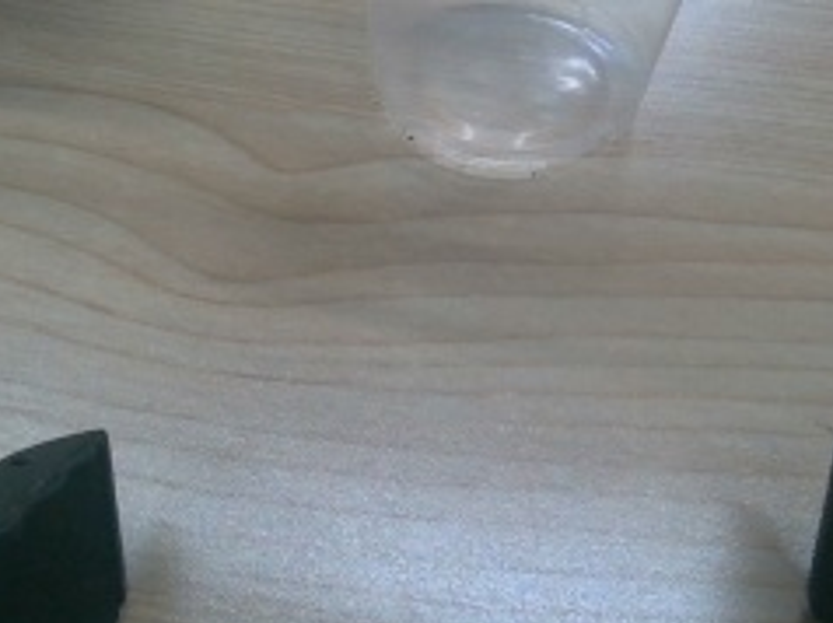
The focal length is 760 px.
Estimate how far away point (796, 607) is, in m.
0.099
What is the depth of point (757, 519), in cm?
10.4
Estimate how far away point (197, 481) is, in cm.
10.7
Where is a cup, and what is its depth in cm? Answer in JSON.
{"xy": [509, 78], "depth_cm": 14.2}
